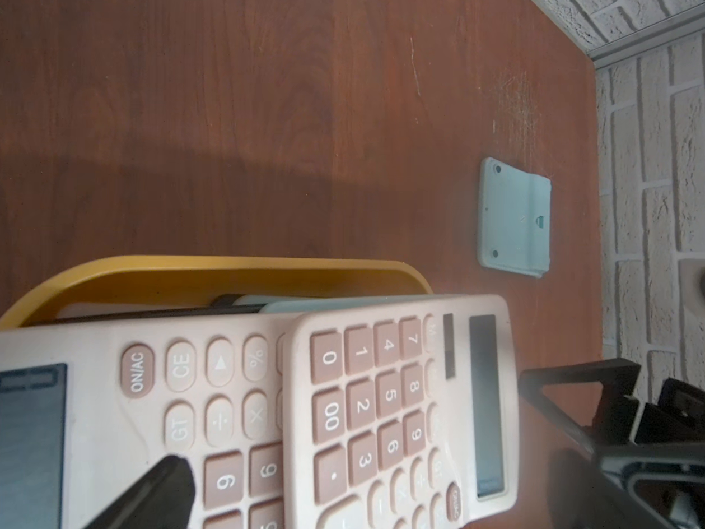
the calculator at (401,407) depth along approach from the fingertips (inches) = 2.5
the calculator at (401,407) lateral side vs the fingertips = right
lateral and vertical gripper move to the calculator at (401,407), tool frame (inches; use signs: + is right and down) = (0.5, 2.1)
